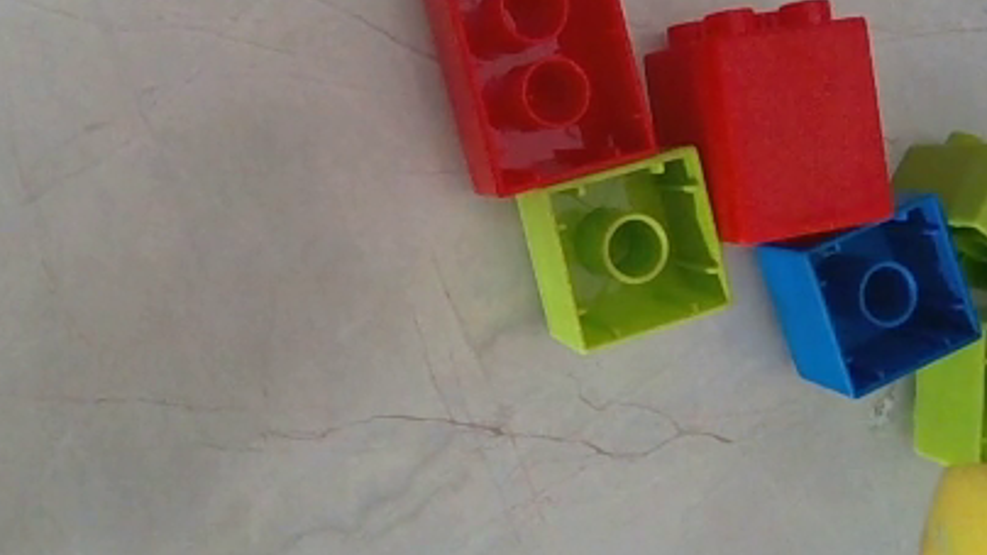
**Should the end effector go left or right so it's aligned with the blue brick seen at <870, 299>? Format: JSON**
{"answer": "right"}

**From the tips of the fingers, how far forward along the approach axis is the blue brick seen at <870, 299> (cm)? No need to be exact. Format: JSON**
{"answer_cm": 9}

